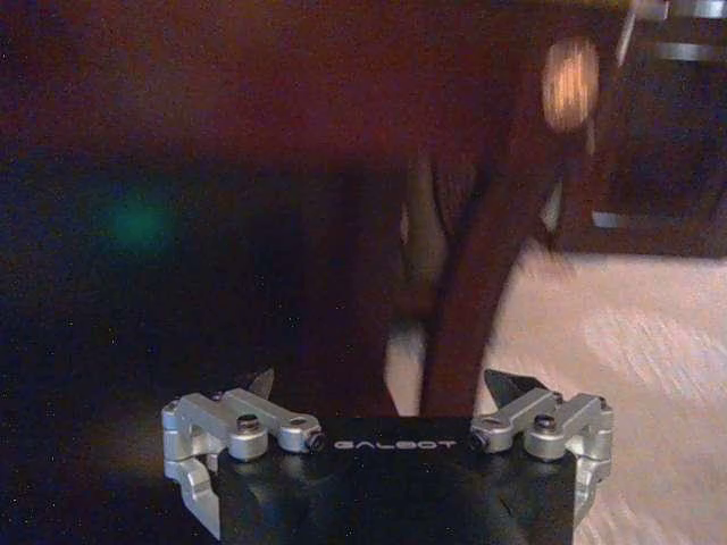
Determine the distance from the surface at (x=481, y=74) to the surface at (x=349, y=38). Measure in m. Round it.
Answer:
0.10 metres
what is distance between the surface at (x=484, y=85) and the surface at (x=563, y=378)
Measure in m. Round it.
Answer:
0.96 metres
Depth reading at the surface at (x=437, y=134) in m? Round it.
Answer:
0.33 metres
